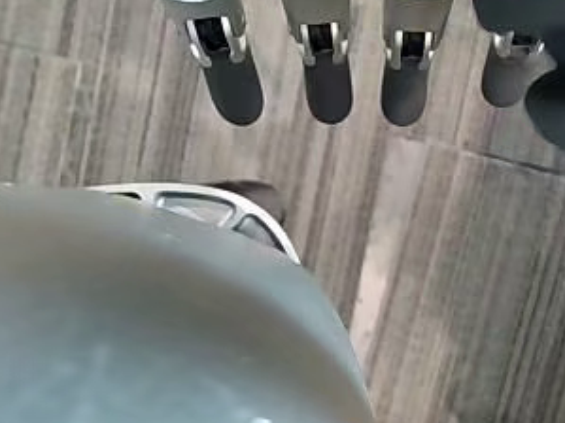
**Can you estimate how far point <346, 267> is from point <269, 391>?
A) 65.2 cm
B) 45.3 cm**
B)

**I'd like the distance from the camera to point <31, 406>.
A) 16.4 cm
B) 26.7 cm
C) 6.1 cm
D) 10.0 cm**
D)

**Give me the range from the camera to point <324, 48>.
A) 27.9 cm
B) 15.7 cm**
B)

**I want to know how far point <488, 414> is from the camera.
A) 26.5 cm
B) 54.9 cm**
B)

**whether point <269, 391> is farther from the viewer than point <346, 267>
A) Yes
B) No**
B)

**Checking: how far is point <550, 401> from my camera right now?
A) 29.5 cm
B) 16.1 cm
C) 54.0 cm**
C)

